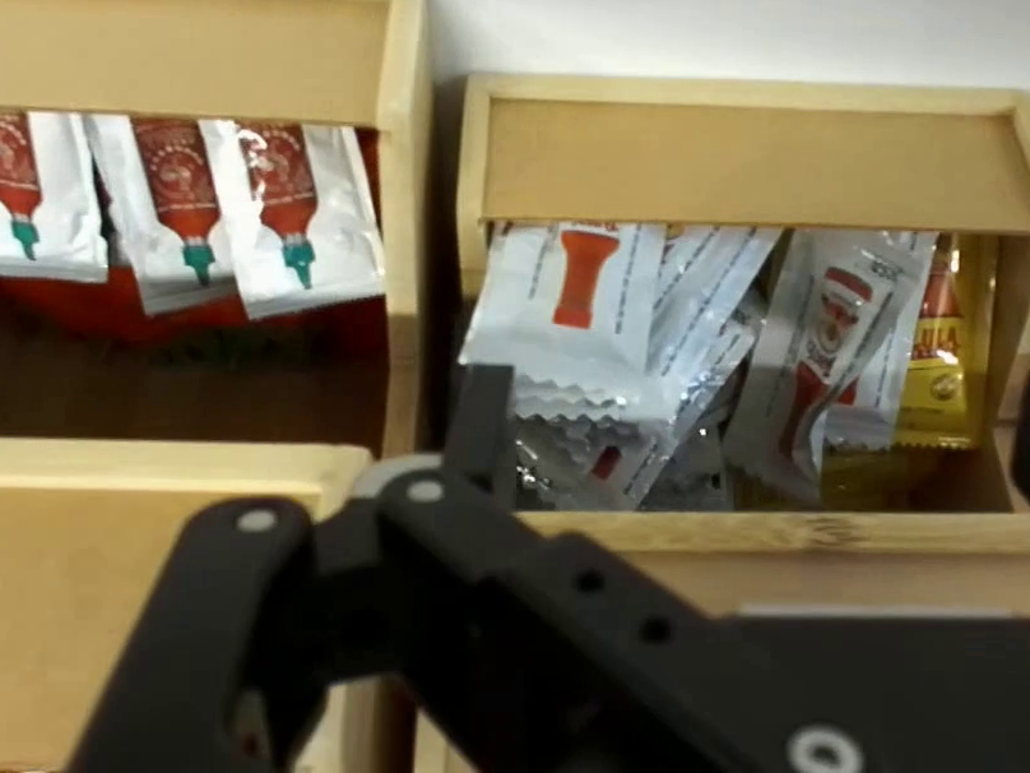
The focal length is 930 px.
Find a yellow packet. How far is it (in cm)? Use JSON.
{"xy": [942, 394], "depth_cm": 27.9}
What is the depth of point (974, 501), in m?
0.282
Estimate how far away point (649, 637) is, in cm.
8.5
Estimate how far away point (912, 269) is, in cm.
26.4
